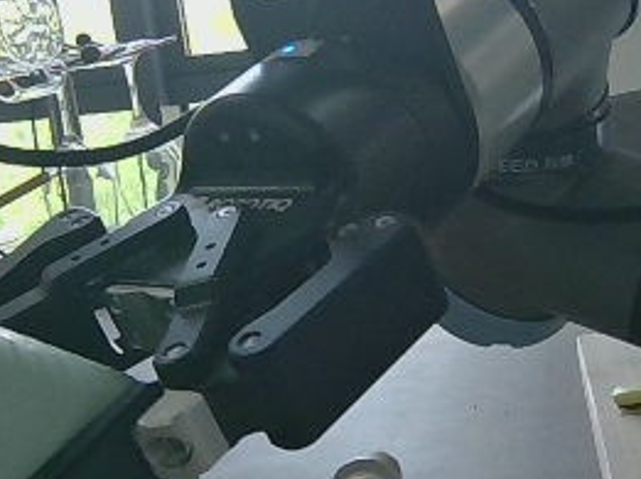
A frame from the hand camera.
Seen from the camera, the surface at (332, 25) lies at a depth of 12.5 in.
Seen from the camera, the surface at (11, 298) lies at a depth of 12.2 in.
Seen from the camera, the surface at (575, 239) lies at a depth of 15.1 in.
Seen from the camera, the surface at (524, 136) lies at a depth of 14.1 in.
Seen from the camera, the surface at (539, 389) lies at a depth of 30.8 in.
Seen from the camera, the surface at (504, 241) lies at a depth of 15.7 in.
